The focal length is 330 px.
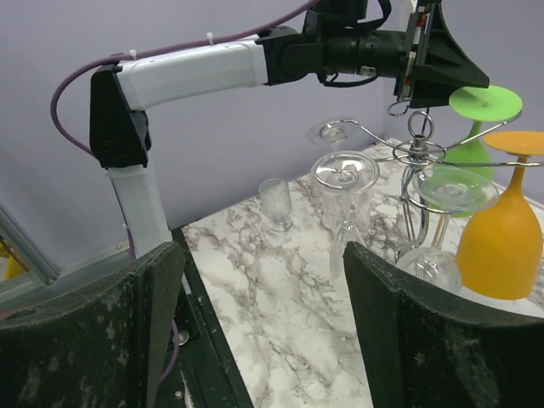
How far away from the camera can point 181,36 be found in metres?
0.700

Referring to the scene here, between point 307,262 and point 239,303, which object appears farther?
point 307,262

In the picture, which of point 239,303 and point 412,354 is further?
point 239,303

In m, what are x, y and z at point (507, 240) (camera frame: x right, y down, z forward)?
(0.240, 0.035, 0.339)

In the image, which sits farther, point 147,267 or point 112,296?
point 147,267

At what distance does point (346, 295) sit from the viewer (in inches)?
24.54

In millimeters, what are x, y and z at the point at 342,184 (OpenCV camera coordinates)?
(69, -23, 340)

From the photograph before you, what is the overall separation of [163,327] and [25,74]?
2.323ft

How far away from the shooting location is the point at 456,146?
0.372 metres

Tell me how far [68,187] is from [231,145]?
1.293 ft

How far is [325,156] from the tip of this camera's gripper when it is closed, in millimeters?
239

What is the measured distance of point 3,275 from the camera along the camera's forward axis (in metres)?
0.829

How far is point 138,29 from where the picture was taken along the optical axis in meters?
0.658

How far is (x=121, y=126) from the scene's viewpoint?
412 millimetres

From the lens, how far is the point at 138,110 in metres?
0.412

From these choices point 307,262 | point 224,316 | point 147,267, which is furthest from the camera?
point 307,262

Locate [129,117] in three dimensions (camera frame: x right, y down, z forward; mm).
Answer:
(-179, -109, 409)

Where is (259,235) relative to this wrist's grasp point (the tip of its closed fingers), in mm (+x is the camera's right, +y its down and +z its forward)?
(-30, 49, 653)

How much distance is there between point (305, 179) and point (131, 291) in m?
0.871

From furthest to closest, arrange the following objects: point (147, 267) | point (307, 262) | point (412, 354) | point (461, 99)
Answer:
point (307, 262)
point (461, 99)
point (147, 267)
point (412, 354)

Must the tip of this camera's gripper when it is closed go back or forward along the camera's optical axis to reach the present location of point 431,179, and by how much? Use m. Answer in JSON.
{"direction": "forward", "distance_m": 0.161}

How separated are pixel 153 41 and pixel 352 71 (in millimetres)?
477

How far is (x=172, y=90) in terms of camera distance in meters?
0.400

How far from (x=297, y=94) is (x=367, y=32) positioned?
52.7 cm

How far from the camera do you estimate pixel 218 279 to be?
712 mm

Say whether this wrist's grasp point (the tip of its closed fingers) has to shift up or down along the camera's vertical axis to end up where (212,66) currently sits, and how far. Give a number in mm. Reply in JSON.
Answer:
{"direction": "up", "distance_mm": 183}

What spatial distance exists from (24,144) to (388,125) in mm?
973
